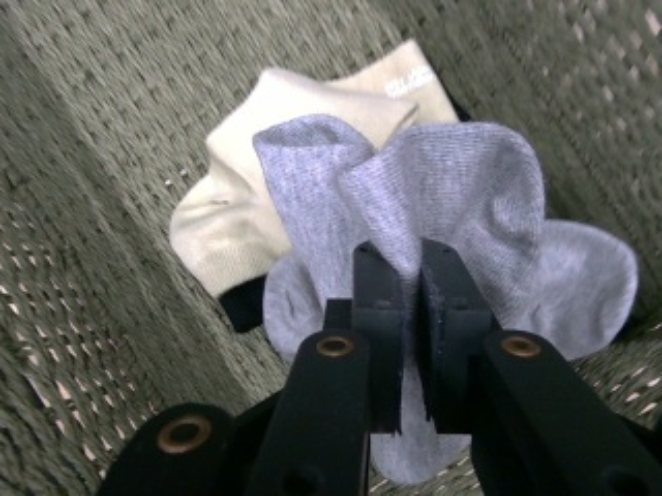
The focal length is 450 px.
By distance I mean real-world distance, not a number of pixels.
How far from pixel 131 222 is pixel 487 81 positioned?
195 millimetres

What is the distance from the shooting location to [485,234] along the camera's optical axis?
0.433 ft

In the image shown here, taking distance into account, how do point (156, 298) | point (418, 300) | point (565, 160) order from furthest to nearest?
point (156, 298), point (565, 160), point (418, 300)

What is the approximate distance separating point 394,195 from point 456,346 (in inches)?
1.32

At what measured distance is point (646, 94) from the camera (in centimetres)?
15.3

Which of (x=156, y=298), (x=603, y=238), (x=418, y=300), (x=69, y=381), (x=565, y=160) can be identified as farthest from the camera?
(x=156, y=298)

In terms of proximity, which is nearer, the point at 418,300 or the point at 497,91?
the point at 418,300

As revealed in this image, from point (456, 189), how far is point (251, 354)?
0.498 feet

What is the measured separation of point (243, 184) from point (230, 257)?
0.03 meters

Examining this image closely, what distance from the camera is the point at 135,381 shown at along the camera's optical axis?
0.23m

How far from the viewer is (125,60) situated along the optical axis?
0.24m

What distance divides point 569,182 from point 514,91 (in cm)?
5.3

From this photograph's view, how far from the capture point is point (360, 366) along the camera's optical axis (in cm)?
6.7

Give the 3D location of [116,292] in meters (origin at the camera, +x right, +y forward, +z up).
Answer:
(-0.111, 0.241, -0.023)

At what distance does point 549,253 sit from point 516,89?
0.09 meters

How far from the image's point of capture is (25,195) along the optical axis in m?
0.24

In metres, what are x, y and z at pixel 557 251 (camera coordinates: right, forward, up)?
(0.091, 0.174, -0.001)

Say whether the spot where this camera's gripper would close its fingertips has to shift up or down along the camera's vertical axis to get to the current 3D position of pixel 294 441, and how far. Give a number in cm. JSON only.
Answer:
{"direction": "down", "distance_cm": 1.6}

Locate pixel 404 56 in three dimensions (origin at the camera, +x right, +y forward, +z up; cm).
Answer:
(3.5, 20.9, 9.0)

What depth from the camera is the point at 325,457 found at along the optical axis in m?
0.05

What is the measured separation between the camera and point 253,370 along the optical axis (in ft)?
0.77

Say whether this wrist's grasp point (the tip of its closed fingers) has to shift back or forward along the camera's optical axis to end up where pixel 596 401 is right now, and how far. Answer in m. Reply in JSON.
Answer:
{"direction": "back", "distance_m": 0.055}

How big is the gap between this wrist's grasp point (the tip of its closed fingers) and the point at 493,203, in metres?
0.04

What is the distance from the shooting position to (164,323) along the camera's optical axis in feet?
0.78

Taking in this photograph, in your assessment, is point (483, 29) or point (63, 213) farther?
point (63, 213)

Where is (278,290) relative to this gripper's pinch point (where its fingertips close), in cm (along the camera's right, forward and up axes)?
(-3.9, 8.2, -1.2)
